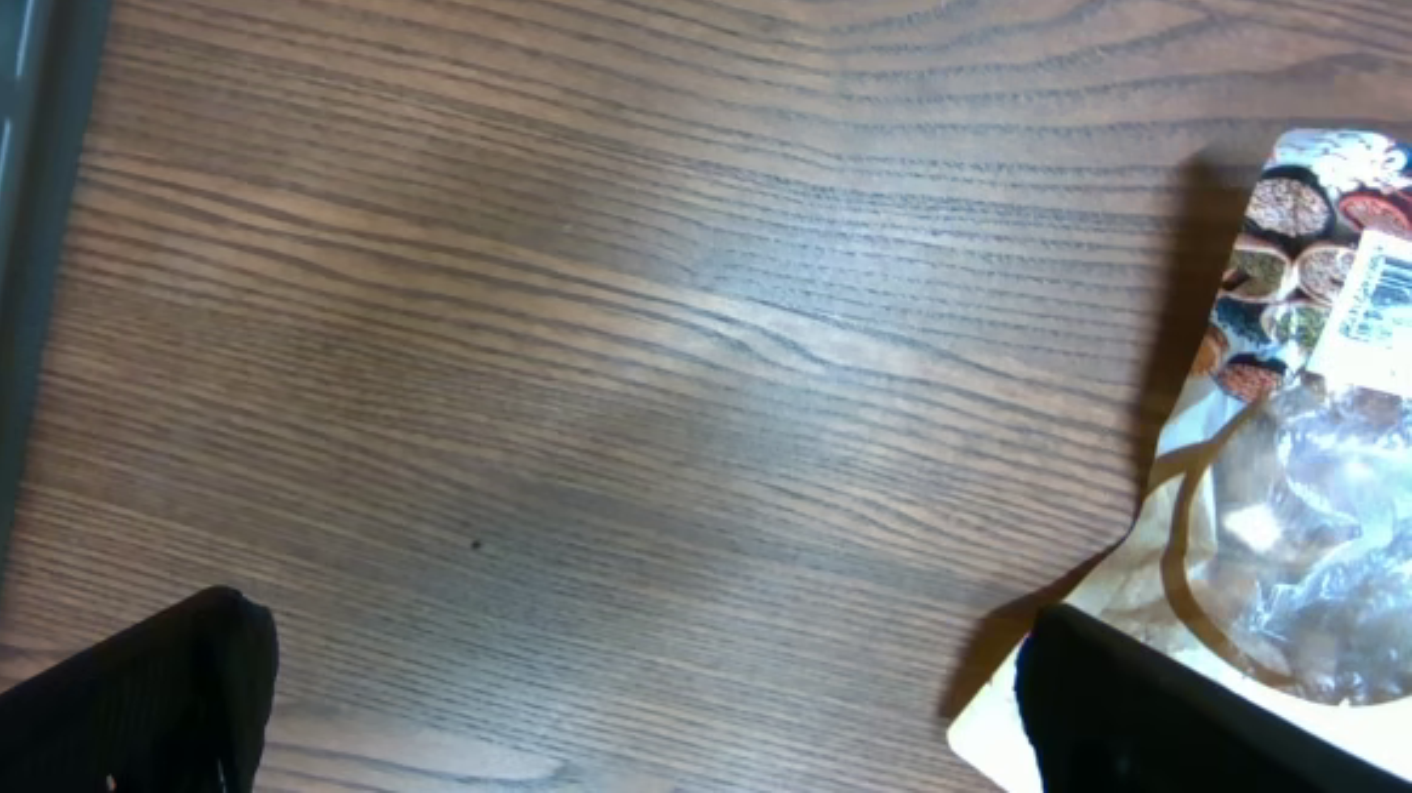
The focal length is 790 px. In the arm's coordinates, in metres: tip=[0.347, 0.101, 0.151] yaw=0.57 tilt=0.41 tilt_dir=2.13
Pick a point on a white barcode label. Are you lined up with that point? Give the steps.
White barcode label: at (1359, 355)
Where the gripper would land: (634, 442)
Error right in the image ≈ 0.190 m
Error up in the image ≈ 0.031 m
Image right, in the arm's axes = (cos(yaw), sin(yaw)) = (cos(0.57), sin(0.57)) = (0.842, 0.540)
Image up, in the arm's axes = (-sin(yaw), cos(yaw)) = (-0.540, 0.842)
Move = error right · image right + error up · image up = 0.190 · (0.842, 0.540) + 0.031 · (-0.540, 0.842) = (0.143, 0.129) m
Target = tip + move = (0.347, 0.101) + (0.143, 0.129) = (0.490, 0.230) m
Distance to move = √(0.143² + 0.129²) = 0.193 m
Lined up (within 0.02 m)? 0.193 ≥ 0.02, so no
